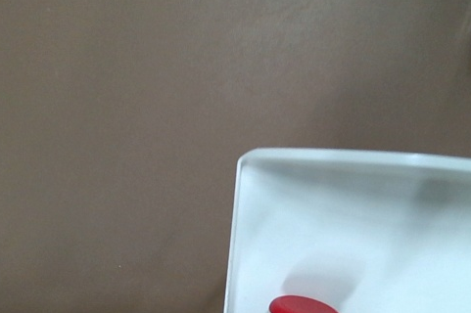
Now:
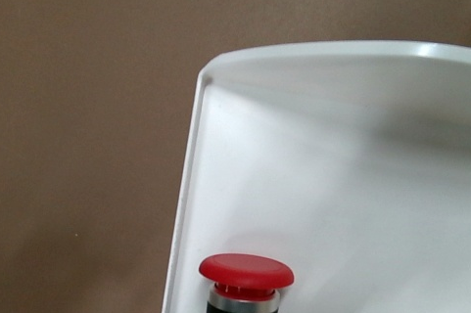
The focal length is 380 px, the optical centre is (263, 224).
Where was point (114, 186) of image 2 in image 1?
[150, 222]
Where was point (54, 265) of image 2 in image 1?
[103, 293]
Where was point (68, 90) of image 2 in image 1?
[104, 140]
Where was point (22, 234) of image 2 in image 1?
[73, 268]
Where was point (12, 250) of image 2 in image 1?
[66, 283]
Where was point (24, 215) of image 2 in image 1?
[75, 252]
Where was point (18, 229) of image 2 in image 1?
[69, 264]
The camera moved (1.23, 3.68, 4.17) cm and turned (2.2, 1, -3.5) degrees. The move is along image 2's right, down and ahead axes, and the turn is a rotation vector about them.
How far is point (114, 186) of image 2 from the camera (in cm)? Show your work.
Match in image 1: (150, 222)
Lens distortion: small
Without the rotation = (150, 222) rotated by (-2.2, -1, 3.5) degrees = (143, 229)
Shift in y = 229 - 186 = 43 px
Pixels from centre = 229 - 224 = 5 px
Depth = (focal length * move down - pixels from centre * move ahead) / shift = (380 * 3.68 - 5 * 4.17) / 43 = (1398.4 - 20.85) / 43 = 1377.55 / 43 = 32.0 cm
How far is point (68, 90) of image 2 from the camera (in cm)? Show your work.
Match in image 1: (104, 140)
Lens distortion: small
Without the rotation = (104, 140) rotated by (-2.2, -1, 3.5) degrees = (102, 145)
Shift in y = 145 - 90 = 55 px
Pixels from centre = 145 - 224 = -79 px
Depth = (focal length * move down - pixels from centre * move ahead) / shift = (380 * 3.68 - (-79) * 4.17) / 55 = (1398.4 - (-329.43)) / 55 = 1727.83 / 55 = 31.4 cm
